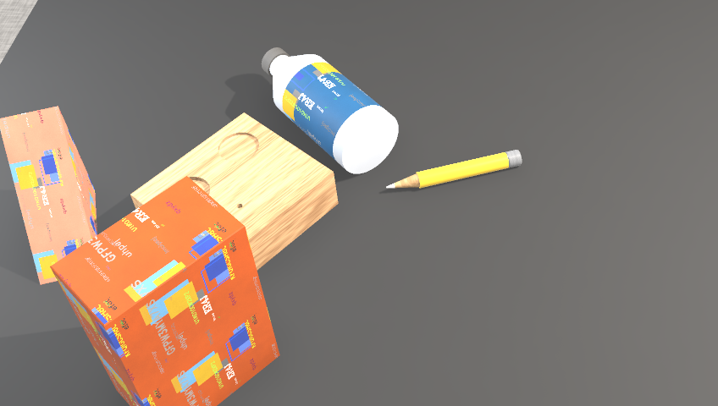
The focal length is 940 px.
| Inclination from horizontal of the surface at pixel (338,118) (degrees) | 32° |
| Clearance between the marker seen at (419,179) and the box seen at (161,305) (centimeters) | 19 cm |
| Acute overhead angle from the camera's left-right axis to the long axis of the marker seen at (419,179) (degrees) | 13° |
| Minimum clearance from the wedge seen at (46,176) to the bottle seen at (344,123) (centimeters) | 20 cm |
